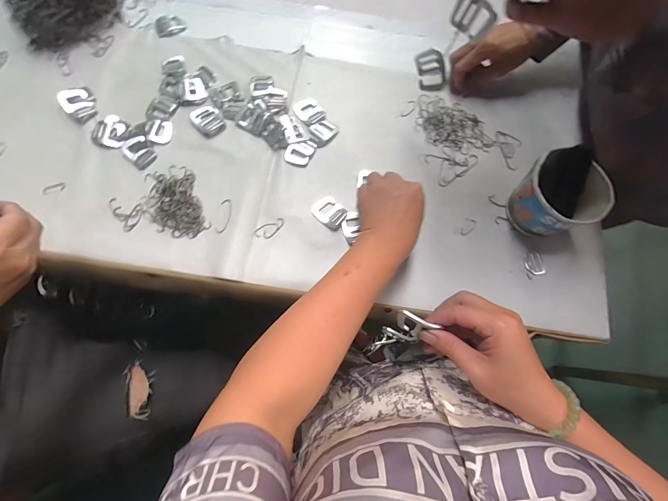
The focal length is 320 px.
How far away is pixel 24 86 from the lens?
478mm

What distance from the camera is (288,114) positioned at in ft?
1.570

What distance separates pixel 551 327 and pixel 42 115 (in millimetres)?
754

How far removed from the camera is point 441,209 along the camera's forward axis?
0.448m

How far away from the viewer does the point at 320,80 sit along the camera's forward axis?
497 mm

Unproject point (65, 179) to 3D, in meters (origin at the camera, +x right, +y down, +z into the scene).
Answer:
(-0.370, -0.098, 0.444)

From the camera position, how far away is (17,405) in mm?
430

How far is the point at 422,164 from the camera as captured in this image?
18.25 inches

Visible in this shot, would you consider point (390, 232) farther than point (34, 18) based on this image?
No

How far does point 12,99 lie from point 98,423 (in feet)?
1.635

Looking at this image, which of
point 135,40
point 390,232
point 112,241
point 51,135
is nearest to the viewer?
point 390,232

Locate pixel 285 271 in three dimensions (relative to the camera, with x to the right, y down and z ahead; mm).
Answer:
(-62, 27, 417)

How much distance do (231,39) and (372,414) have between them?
575 millimetres

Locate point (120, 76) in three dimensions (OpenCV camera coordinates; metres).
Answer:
(-0.327, -0.266, 0.493)

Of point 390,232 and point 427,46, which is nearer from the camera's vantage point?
point 390,232

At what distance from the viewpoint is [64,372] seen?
486 millimetres

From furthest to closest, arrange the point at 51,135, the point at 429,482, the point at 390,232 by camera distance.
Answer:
the point at 51,135 → the point at 390,232 → the point at 429,482

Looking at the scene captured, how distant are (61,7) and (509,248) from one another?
2.372 ft

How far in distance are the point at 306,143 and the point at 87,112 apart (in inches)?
12.67

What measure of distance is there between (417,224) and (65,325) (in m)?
0.548

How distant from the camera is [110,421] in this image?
497 mm

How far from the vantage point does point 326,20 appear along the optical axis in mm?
532

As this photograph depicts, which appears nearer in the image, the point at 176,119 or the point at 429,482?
the point at 429,482
